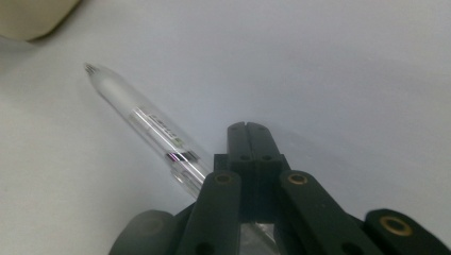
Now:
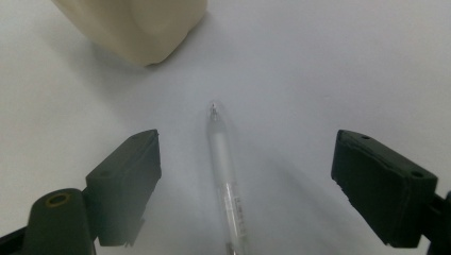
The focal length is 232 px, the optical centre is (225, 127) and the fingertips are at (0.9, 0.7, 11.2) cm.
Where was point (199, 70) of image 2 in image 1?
[89, 35]
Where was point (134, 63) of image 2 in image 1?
[16, 38]
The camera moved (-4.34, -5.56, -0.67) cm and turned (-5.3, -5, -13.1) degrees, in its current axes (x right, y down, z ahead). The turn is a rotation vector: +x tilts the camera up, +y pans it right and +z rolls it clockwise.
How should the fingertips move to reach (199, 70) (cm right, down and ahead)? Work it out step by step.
In image 1: (89, 35)
Lens distortion: small
With the camera's turn undone = (89, 35) rotated by (5.3, 5, 13.1) degrees = (136, -13)
Parallax in y = -13 - 70 = -83 px
Pixels from centre = -13 - 127 = -140 px
Depth = (focal length · move down - pixels from centre · move ahead) / parallax = (232 · (-5.56) - (-140) · (-0.67)) / (-83) = (-1289.92 - 93.8) / (-83) = -1383.72 / (-83) = 16.7 cm
Right of the camera = (x - centre x) · depth / focal length = (199 - 225) · 16.7 / 232 = -1.9 cm
Down from the camera = (y - centre y) · depth / focal length = (70 - 127) · 16.7 / 232 = -4.1 cm
From the fingertips = (right, down, depth) - fingertips = (-1.9, -4.1, 16.7) - (0.9, 0.7, 11.2) = (-2.8, -4.8, 5.5) cm
Would closing now pinch that exact spot? no
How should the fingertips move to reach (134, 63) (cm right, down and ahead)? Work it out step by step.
In image 1: (16, 38)
Lens distortion: small
With the camera's turn undone = (16, 38) rotated by (5.3, 5, 13.1) degrees = (68, -23)
Parallax in y = -23 - 63 = -86 px
Pixels from centre = -23 - 127 = -150 px
Depth = (focal length · move down - pixels from centre · move ahead) / parallax = (232 · (-5.56) - (-150) · (-0.67)) / (-86) = (-1289.92 - 100.5) / (-86) = -1390.42 / (-86) = 16.2 cm
Right of the camera = (x - centre x) · depth / focal length = (134 - 225) · 16.2 / 232 = -6.4 cm
Down from the camera = (y - centre y) · depth / focal length = (63 - 127) · 16.2 / 232 = -4.5 cm
From the fingertips = (right, down, depth) - fingertips = (-6.4, -4.5, 16.2) - (0.9, 0.7, 11.2) = (-7.3, -5.2, 5.0) cm
Would closing now pinch that exact spot? no
